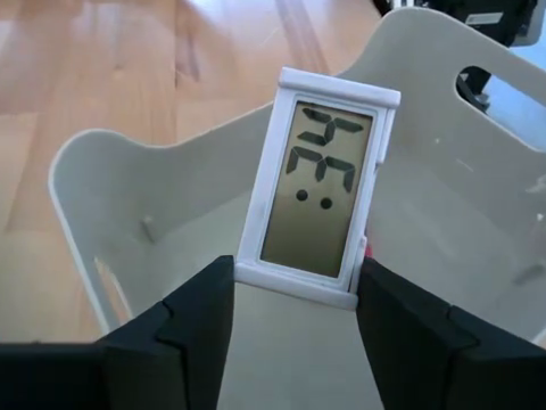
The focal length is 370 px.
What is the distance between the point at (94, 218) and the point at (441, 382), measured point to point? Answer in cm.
12.9 centimetres

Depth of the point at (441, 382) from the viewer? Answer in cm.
6.3 centimetres

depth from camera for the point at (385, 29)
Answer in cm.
19.3 centimetres

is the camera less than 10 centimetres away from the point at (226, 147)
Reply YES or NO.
NO

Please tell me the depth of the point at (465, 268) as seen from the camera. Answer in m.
0.197 metres

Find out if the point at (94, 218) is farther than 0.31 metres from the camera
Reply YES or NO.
NO

